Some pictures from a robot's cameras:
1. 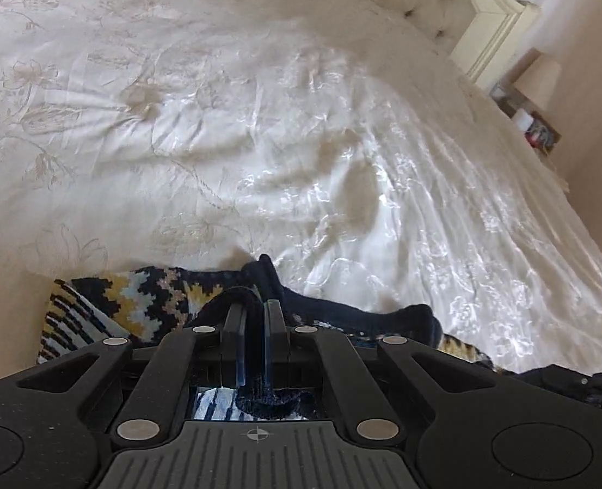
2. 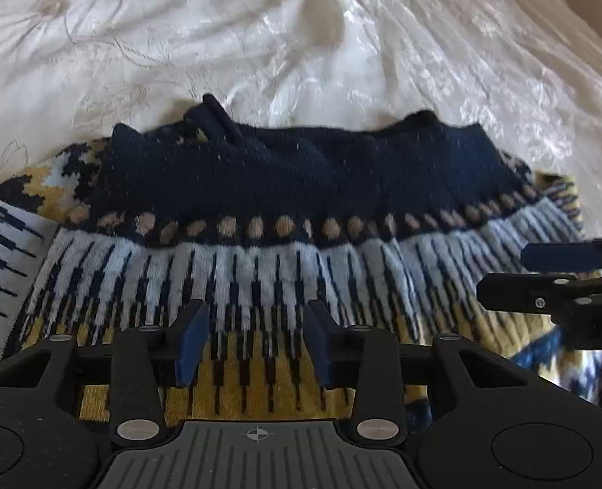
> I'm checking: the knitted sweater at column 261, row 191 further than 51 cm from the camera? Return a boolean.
False
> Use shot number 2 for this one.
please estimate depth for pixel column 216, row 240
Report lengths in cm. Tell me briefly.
20.5 cm from the camera.
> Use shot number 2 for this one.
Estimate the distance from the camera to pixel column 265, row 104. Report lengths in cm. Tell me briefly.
27.8 cm from the camera.
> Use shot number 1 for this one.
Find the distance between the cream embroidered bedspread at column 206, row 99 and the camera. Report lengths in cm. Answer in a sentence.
The camera is 46.1 cm from the cream embroidered bedspread at column 206, row 99.
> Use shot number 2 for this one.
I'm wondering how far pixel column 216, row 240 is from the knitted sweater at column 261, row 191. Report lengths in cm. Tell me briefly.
Somewhere around 4.5 cm.
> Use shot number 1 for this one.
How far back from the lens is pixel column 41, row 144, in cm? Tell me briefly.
Estimated at 28.5 cm.
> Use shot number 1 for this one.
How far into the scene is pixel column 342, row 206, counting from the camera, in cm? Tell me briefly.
Roughly 45.5 cm from the viewpoint.
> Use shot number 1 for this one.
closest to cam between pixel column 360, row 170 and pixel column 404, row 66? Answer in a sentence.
The closer one is pixel column 360, row 170.
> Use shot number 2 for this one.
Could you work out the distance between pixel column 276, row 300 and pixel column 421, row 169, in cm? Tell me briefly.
Estimated: 15.1 cm.
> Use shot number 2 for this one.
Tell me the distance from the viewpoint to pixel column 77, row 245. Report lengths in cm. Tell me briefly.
Around 17.7 cm.
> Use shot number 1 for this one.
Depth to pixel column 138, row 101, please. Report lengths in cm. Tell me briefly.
38.9 cm from the camera.
